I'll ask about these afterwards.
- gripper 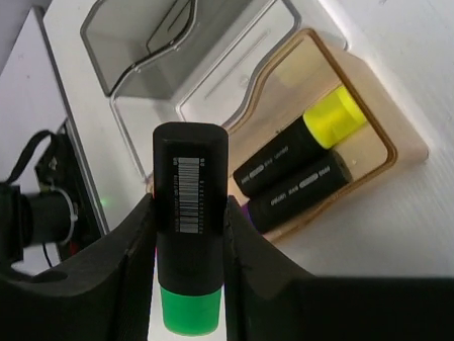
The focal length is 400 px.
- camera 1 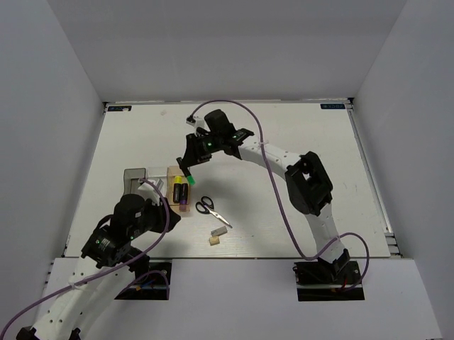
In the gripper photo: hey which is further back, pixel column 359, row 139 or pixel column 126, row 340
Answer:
pixel column 359, row 139
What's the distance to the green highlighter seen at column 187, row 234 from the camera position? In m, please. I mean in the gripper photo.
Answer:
0.142
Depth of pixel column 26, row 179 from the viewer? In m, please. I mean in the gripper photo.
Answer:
0.574
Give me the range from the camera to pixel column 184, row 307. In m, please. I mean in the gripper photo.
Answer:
0.162
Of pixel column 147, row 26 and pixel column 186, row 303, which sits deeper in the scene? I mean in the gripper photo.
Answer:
pixel column 147, row 26
